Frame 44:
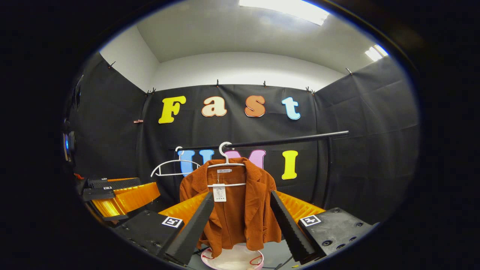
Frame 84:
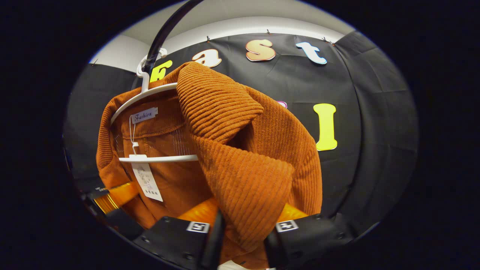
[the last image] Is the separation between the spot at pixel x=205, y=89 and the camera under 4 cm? No
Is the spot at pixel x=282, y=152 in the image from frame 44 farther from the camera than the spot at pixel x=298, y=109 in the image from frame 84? Yes
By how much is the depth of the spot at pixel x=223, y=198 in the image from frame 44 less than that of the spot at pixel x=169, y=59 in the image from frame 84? 22.8 cm
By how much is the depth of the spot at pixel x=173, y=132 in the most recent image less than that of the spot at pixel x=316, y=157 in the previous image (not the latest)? 89.4 cm
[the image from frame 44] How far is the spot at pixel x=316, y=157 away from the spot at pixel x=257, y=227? About 97.4 cm
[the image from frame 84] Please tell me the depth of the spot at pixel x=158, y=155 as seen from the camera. About 13.4 cm
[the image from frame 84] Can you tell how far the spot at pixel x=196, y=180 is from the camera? About 13.8 cm
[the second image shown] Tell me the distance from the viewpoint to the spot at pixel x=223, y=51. About 62.3 cm
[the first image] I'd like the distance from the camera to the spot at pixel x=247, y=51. About 178.7 cm
